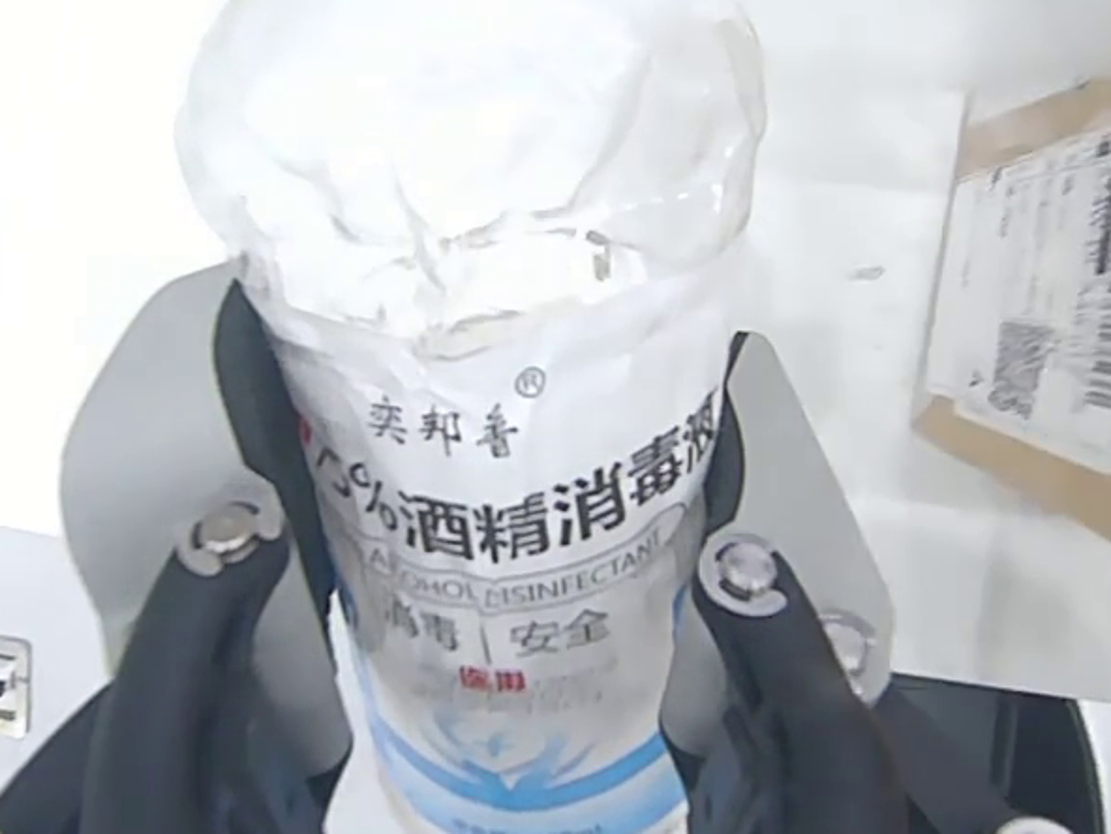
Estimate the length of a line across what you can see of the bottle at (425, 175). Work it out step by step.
True span ~ 5.9 cm
Opposite edges: (182, 160), (750, 197)
Span in the image = sqrt((750 - 182)**2 + (197 - 160)**2) = 569 px
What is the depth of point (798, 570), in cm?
9.8
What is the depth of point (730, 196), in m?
0.092
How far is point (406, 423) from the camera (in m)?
0.093
